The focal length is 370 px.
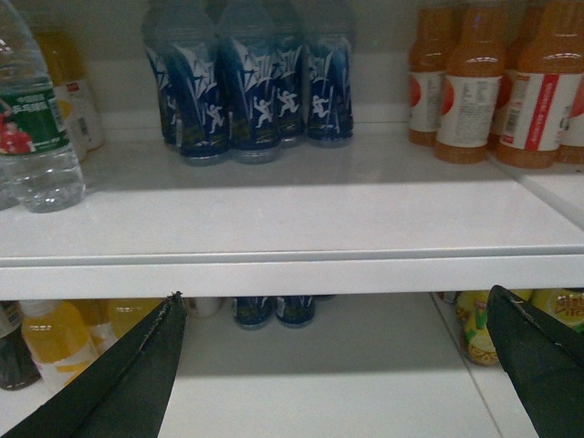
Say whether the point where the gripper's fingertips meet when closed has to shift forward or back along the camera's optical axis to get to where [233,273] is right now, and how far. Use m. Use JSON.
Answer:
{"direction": "forward", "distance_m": 0.198}

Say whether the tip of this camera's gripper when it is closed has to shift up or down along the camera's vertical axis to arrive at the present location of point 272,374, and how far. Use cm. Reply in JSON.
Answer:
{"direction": "down", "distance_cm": 19.7}

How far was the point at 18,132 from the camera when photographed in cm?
32.9

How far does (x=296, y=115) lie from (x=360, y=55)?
0.13 meters

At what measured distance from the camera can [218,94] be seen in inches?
18.05

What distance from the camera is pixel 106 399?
6.5cm

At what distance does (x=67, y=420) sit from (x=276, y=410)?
1.609 feet

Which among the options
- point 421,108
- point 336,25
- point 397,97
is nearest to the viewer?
point 336,25

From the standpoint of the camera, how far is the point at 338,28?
455 millimetres

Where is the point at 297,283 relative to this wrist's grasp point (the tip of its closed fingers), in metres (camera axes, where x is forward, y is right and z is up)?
(0.200, -0.010, -0.022)

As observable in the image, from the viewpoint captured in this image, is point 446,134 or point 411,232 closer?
point 411,232

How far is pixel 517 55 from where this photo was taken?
413 millimetres

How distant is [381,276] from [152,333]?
24.1 centimetres

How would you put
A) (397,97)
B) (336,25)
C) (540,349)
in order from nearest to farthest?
(540,349), (336,25), (397,97)

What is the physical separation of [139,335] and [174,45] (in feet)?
1.37

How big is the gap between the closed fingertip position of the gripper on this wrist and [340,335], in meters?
0.54

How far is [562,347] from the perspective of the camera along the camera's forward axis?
0.07 m

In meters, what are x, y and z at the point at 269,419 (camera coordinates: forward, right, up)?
(0.488, -0.040, -0.256)

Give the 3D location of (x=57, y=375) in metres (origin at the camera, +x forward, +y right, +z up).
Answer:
(0.461, -0.306, -0.186)

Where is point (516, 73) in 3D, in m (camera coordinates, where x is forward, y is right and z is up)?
(0.414, 0.248, 0.177)

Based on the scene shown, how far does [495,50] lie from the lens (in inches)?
15.96

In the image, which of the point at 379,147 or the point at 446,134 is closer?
the point at 446,134

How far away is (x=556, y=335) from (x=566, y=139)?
462 mm

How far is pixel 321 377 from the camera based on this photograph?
544 mm

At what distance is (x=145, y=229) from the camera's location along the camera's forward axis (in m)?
0.34

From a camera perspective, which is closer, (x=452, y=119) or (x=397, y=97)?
(x=452, y=119)

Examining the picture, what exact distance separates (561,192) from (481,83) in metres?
0.15
